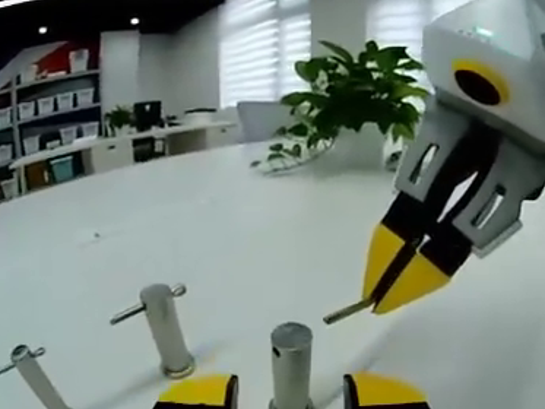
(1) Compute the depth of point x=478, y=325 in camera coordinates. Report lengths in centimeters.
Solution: 20.8
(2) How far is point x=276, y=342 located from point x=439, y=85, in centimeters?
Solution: 14.8
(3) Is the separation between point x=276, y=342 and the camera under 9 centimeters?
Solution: no
